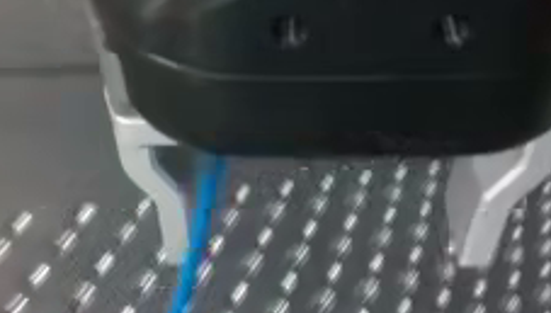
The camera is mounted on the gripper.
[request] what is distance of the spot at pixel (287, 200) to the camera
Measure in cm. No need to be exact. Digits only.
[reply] 28
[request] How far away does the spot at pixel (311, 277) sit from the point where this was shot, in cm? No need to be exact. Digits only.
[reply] 26
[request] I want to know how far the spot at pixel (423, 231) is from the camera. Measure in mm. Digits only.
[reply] 295
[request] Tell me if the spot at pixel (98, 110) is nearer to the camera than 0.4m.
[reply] yes
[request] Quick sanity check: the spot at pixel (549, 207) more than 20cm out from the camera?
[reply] yes
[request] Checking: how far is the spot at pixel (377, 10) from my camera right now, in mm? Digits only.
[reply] 76
